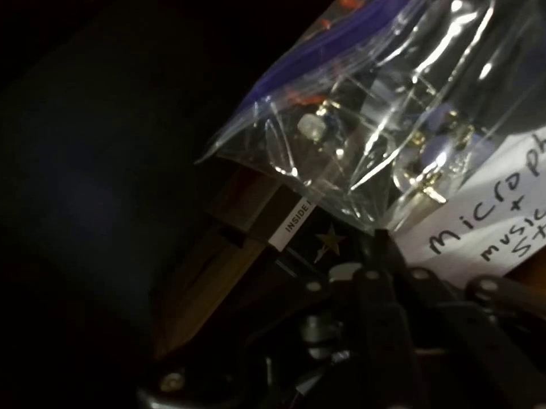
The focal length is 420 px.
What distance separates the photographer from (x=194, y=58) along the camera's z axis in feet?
1.599

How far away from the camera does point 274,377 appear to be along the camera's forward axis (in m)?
0.105

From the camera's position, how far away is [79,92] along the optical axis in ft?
1.514

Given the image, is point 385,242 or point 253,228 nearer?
point 385,242

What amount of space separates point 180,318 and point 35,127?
267 mm

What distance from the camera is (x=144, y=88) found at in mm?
477

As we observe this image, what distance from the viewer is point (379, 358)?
82 mm

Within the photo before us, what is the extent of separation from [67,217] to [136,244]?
77 mm

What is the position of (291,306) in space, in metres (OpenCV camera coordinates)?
(0.005, 0.027, 0.108)

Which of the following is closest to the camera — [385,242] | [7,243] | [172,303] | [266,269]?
[385,242]

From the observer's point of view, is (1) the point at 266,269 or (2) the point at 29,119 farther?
(2) the point at 29,119

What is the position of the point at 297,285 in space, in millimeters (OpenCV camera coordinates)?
(7, 23, 119)

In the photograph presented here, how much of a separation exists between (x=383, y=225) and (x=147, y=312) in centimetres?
38.5

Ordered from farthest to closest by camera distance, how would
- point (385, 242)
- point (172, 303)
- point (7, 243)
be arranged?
1. point (7, 243)
2. point (172, 303)
3. point (385, 242)

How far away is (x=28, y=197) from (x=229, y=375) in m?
0.443

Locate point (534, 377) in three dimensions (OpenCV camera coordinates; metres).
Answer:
(0.048, 0.031, 0.073)

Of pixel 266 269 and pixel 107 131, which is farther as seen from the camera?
pixel 107 131

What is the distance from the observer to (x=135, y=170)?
0.478 meters

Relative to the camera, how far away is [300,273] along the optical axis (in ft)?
0.843

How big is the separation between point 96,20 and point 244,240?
0.306 m

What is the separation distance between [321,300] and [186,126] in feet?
1.341

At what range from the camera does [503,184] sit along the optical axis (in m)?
0.162

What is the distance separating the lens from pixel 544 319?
100 mm
